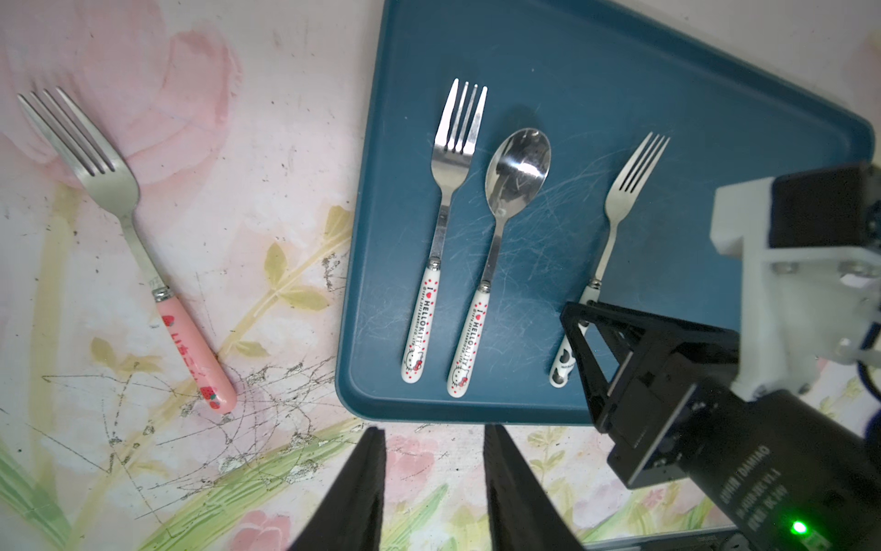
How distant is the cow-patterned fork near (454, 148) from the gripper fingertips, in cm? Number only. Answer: 14.2
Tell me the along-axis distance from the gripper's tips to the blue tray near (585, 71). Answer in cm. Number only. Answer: 14.9
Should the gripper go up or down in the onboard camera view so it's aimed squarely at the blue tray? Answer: up
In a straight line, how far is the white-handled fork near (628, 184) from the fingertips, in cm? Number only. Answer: 20.0
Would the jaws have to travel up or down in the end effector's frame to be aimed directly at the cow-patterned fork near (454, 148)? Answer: up
